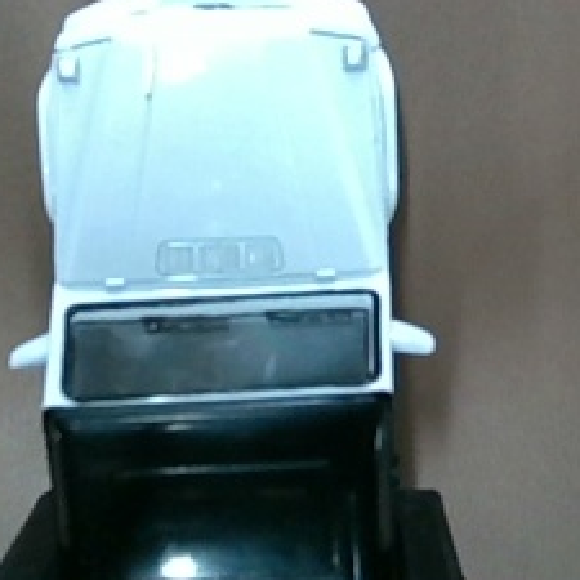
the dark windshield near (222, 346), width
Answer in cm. 1.2cm.
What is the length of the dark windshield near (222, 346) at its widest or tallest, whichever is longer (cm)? 4.0cm.
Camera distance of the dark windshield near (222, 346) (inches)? 5.0in.
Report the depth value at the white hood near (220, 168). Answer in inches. 5.2in.
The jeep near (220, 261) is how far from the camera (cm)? 13.2cm.
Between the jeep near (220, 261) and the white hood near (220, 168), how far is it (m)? 0.012m.
